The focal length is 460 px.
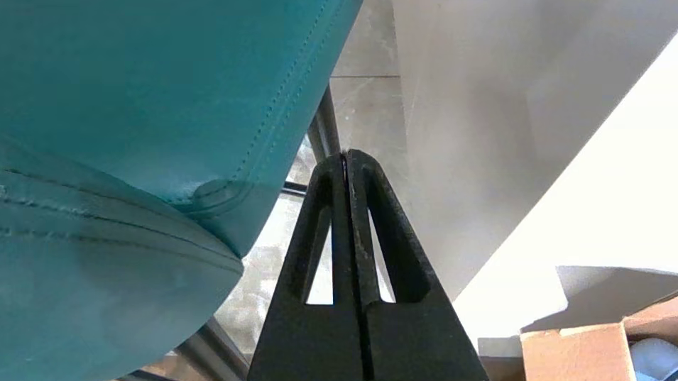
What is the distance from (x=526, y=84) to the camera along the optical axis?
0.297 meters

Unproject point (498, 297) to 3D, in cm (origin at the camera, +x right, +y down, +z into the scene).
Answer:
(22.6, 15.3, 67.1)

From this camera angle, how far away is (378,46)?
1.095 metres

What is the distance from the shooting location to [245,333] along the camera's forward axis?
760 mm

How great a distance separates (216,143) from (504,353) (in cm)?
66.0

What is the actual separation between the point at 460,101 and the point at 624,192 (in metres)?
0.164

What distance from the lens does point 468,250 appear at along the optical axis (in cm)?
44.4

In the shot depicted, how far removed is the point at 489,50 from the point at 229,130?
23.0 cm

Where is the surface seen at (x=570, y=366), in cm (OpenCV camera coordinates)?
(27.7, 21.2, 56.8)

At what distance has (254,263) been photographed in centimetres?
81.6

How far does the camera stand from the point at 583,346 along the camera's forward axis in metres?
0.565

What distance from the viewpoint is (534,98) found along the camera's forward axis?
0.948ft

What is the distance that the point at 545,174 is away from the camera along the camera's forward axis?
281 mm

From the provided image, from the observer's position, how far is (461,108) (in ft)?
1.500

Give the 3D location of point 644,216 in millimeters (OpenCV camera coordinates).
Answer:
(231, 20, 359)
